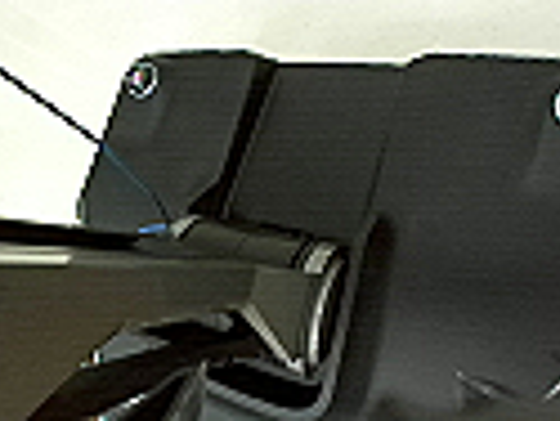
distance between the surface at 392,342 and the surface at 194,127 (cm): 35.9
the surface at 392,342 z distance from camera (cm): 37.9
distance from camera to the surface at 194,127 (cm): 54.0
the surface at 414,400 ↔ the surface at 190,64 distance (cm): 49.8
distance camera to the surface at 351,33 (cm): 77.6
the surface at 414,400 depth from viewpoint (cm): 36.5
